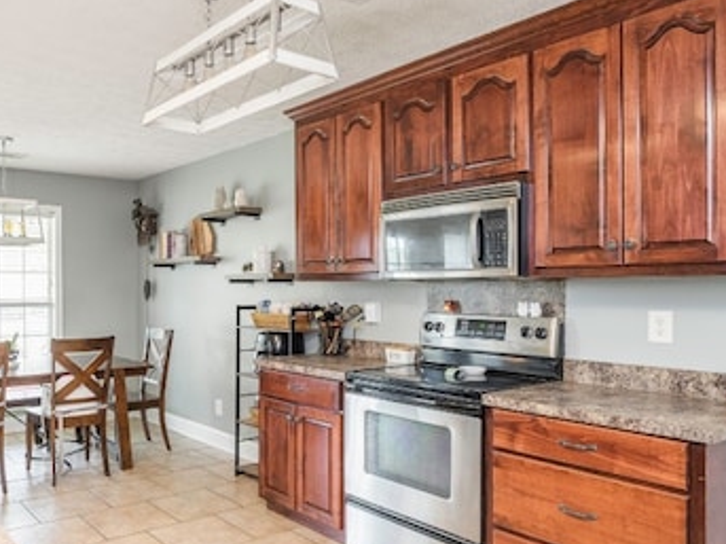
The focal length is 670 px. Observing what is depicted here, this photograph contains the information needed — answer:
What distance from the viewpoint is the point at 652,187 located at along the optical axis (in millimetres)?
2554

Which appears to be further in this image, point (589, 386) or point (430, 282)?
point (430, 282)

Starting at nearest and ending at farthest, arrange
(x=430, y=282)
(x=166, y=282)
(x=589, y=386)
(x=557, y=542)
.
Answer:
(x=557, y=542)
(x=589, y=386)
(x=430, y=282)
(x=166, y=282)

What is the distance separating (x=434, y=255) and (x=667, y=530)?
1429 mm

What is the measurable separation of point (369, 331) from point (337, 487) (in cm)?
106

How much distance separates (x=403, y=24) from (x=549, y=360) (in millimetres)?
1593

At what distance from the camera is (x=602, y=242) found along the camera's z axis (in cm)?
267

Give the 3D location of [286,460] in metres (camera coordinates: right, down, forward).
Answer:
(-0.43, 1.04, 3.64)

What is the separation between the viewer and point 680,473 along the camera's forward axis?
2.23 m

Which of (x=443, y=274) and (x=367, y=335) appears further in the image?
(x=367, y=335)

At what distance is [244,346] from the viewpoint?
501cm

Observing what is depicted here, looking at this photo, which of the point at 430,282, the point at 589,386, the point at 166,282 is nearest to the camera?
the point at 589,386

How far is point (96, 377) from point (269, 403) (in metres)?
1.38

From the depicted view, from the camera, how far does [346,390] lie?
10.9 ft

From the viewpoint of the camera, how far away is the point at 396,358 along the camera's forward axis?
3.64 m

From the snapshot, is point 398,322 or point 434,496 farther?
point 398,322

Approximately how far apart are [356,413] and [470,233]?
3.26ft

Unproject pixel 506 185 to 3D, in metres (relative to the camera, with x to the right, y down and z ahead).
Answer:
(0.57, -0.36, 2.91)

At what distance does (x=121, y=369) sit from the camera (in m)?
4.54

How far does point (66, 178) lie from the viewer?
5816 millimetres

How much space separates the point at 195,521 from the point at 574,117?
272 cm

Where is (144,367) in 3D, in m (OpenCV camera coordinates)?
(-1.61, 0.71, 4.72)

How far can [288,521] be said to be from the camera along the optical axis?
3632mm
